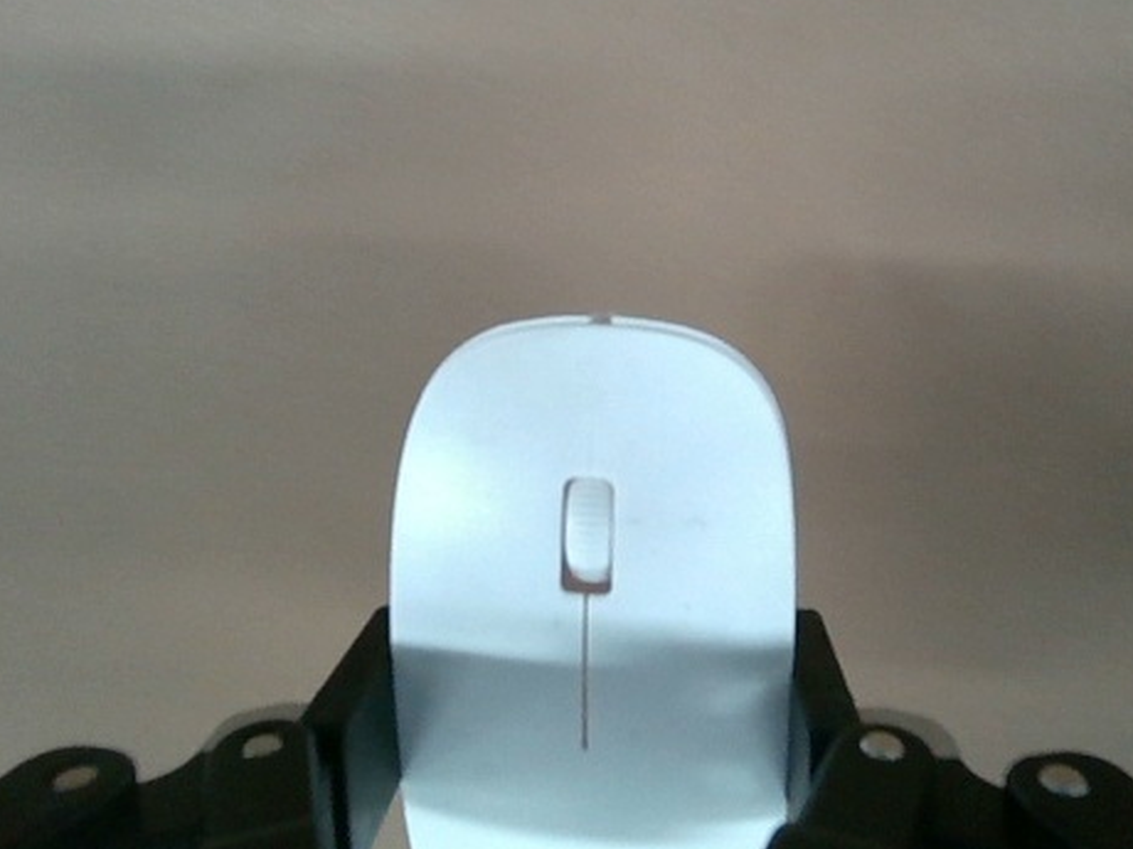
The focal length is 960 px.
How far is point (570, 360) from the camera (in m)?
0.132
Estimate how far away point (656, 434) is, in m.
0.130
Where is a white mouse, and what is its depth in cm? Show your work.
Position in the image: (594, 525)
Edge pixels: (392, 611), (794, 611)
Apparent size = 794 - 392 = 402 px
True size ≈ 5.7 cm
Distance from the camera = focal length * true size / apparent size = 960 * 5.7 / 402 = 13.6 cm
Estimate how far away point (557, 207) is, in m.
0.238
